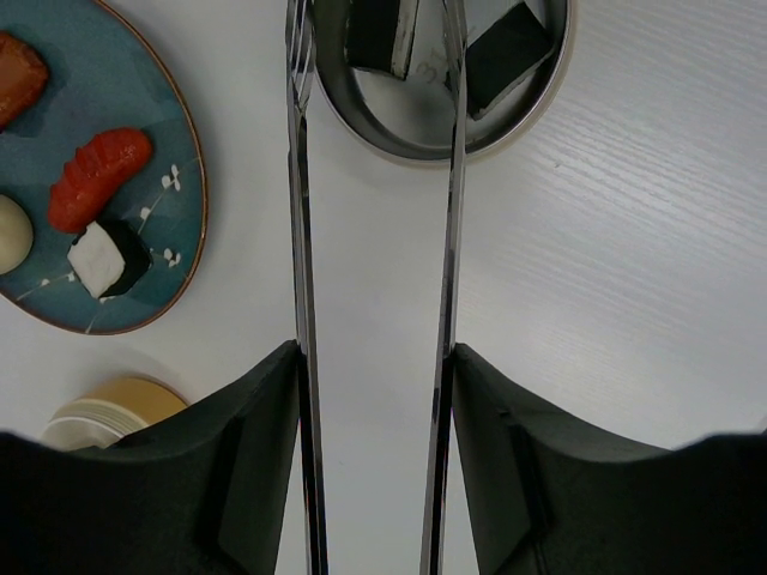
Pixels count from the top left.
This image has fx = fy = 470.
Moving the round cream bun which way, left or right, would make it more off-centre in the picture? Left.
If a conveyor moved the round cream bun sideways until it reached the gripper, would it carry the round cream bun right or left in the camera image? Right.
